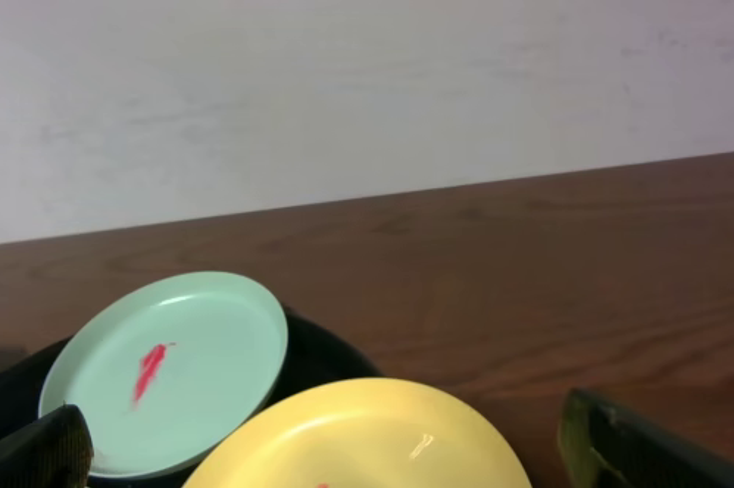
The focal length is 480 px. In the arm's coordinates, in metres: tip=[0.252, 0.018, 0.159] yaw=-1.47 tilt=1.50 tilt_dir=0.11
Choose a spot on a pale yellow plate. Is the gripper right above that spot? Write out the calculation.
Pale yellow plate: at (371, 454)
Where the gripper would land: below the image
Offset right in the image ≈ 0.007 m
Offset up in the image ≈ 0.114 m
Image right, in the arm's axes = (cos(yaw), sin(yaw)) = (cos(-1.47), sin(-1.47)) = (0.101, -0.995)
Image up, in the arm's axes = (-sin(yaw), cos(yaw)) = (0.995, 0.101)
Move = offset right × image right + offset up × image up = 0.007 × (0.101, -0.995) + 0.114 × (0.995, 0.101) = (0.114, 0.005) m
Target = tip + move = (0.252, 0.018) + (0.114, 0.005) = (0.366, 0.023) m
Length of the move = √(0.114² + 0.005²) = 0.114 m
Lined up (within 0.02 m)? 0.114 ≥ 0.02, so no
